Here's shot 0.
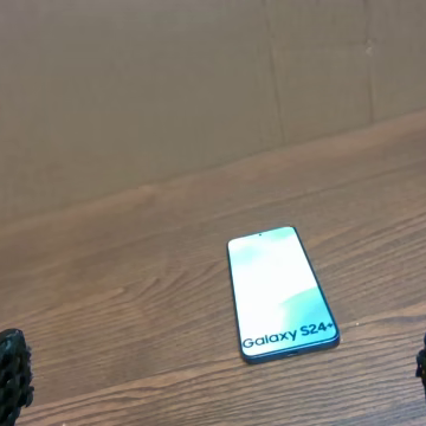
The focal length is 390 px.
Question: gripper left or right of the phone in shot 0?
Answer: left

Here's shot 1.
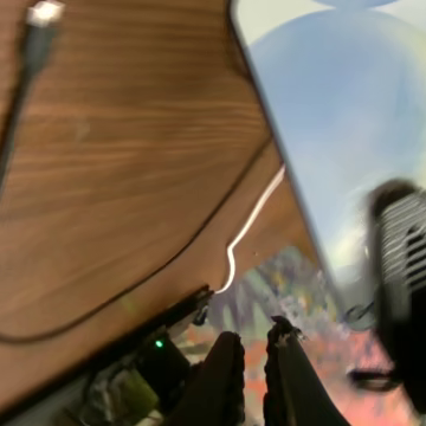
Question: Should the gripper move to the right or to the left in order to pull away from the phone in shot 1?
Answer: left

